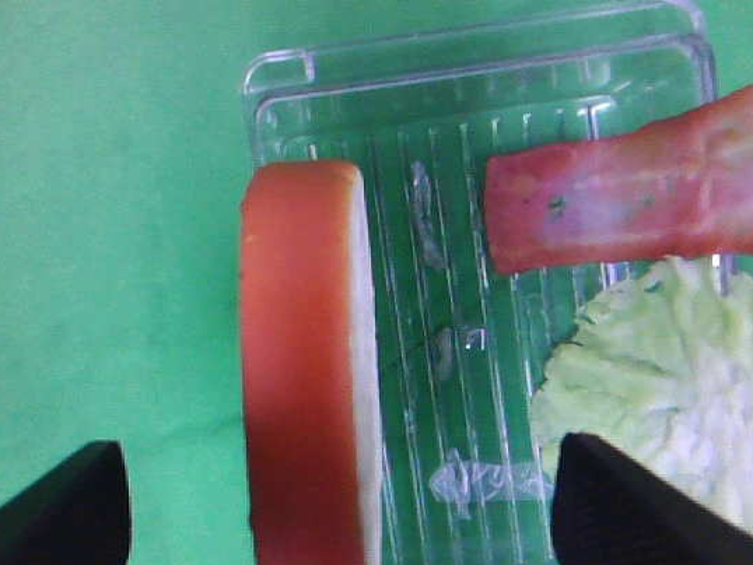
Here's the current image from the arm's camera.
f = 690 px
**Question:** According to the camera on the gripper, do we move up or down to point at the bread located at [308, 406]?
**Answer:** Up.

